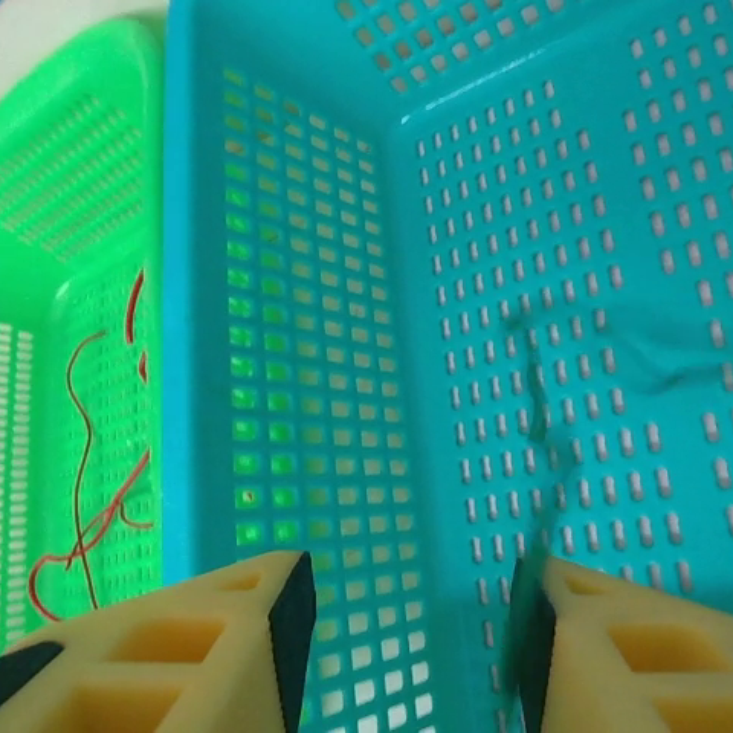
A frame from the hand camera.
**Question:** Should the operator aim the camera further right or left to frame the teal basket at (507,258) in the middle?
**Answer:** right

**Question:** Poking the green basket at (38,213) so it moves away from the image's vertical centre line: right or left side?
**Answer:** right

